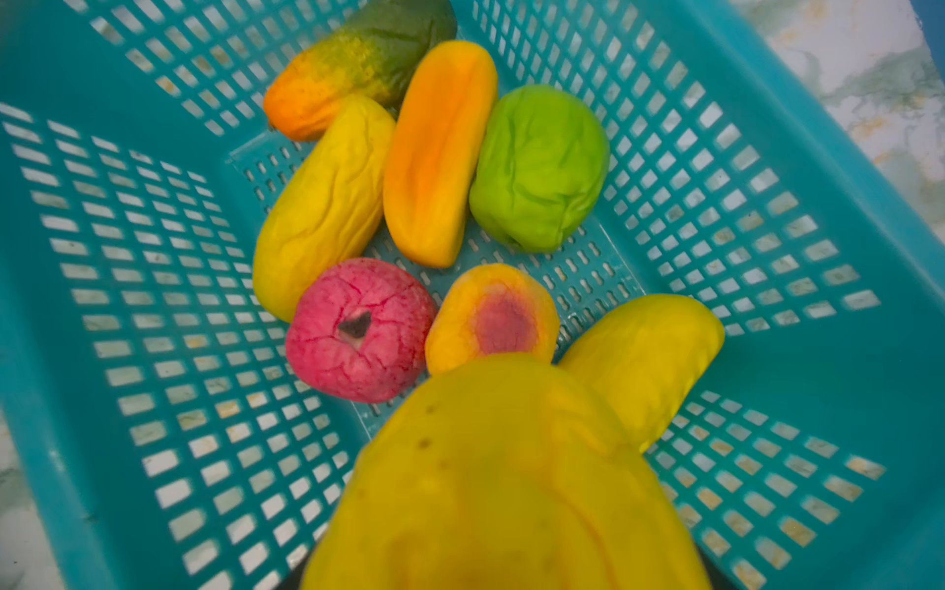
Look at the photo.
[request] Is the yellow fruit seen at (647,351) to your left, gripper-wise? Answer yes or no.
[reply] no
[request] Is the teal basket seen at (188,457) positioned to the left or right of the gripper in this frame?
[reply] left
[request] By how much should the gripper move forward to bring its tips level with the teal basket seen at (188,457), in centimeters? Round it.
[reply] 2
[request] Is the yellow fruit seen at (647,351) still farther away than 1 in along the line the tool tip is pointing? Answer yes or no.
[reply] yes
